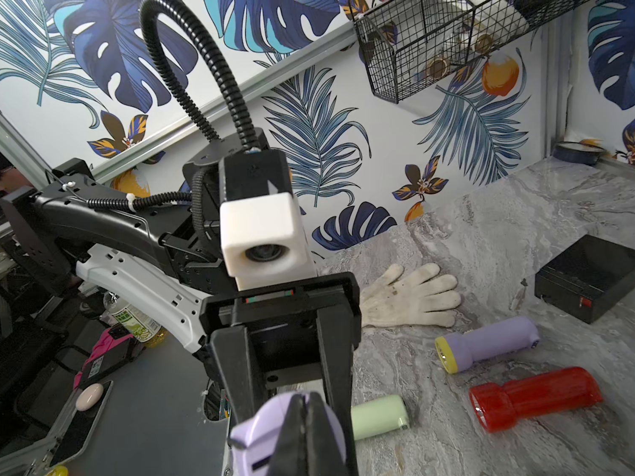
[request] Which is more near to the fingers, the red flashlight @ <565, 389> or the white glove @ <412, 301>?
[reply] red flashlight
